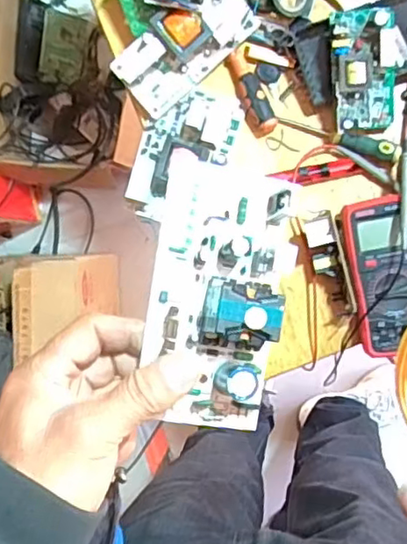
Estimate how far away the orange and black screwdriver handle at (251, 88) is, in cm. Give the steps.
Edge pixels: (234, 50), (268, 134)
Physical size parallel to the image plane ≈ 10.5 cm
Size in pixels = √((268 − 234)² + (134 − 50)²) = 91 px
Focal length ≈ 610 px
Depth = focal length × physical size ÷ size in pixels = 610 × 10.5 ÷ 91 = 70.4 cm
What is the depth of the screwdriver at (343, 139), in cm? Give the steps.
Edge pixels: (279, 123), (401, 148)
Physical size parallel to the image plane ≈ 14.6 cm
Size in pixels = √((401 − 279)² + (148 − 123)²) = 125 px
Depth = focal length × physical size ÷ size in pixels = 610 × 14.6 ÷ 125 = 71.2 cm
